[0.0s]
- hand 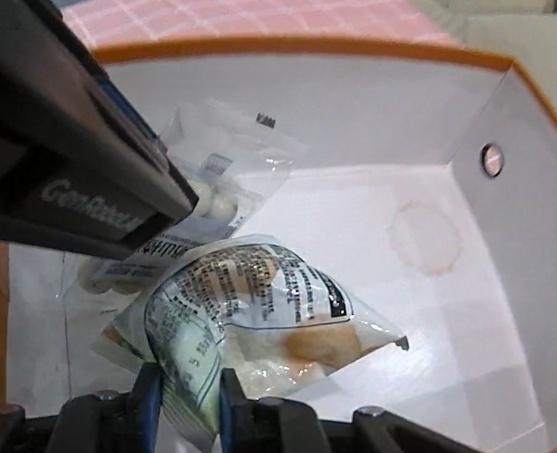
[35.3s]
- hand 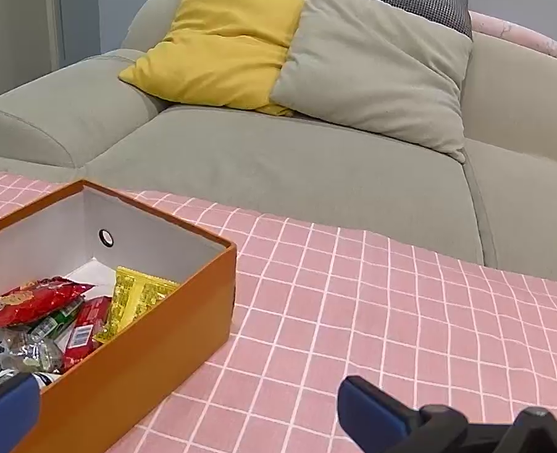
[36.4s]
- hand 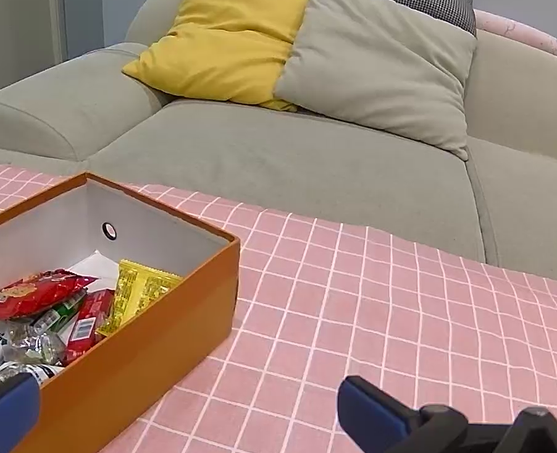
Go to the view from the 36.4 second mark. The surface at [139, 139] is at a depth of 871 mm.
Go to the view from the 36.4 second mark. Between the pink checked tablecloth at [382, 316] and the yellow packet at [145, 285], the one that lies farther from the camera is the pink checked tablecloth.
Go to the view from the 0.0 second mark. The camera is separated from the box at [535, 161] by 266 mm.
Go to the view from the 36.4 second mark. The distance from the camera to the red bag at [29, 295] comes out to 391 mm.
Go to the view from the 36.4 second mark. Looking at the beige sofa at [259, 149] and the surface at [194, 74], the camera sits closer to the beige sofa at [259, 149].
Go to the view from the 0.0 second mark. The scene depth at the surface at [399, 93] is 275 mm.
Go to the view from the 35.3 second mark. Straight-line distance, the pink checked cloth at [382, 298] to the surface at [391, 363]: 104 mm.
